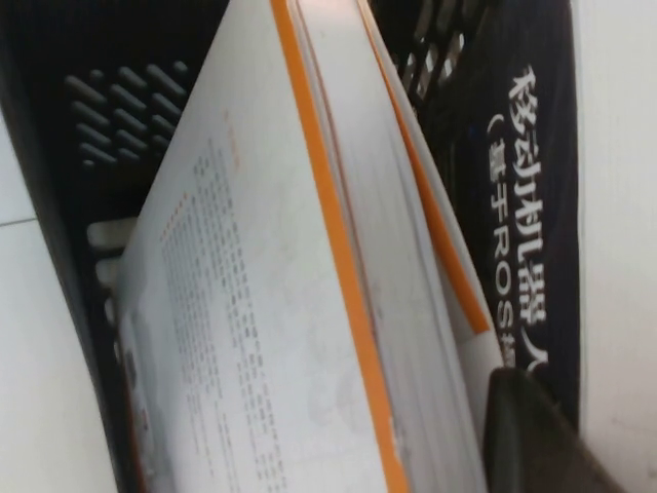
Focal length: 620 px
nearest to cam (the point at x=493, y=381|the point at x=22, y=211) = point at x=493, y=381
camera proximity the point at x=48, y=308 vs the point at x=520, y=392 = point at x=520, y=392
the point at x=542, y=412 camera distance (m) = 0.092
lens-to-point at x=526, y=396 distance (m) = 0.097
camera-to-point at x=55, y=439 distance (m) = 0.358
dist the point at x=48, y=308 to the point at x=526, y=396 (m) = 0.346
